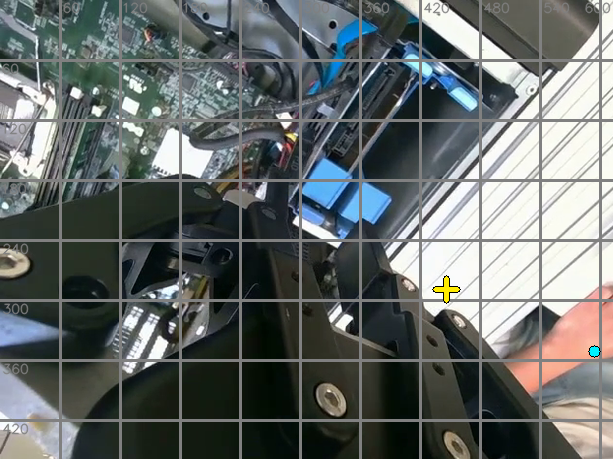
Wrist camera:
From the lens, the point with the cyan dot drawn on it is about 22.6 inches away.
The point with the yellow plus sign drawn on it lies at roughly 17.8 inches from the camera.
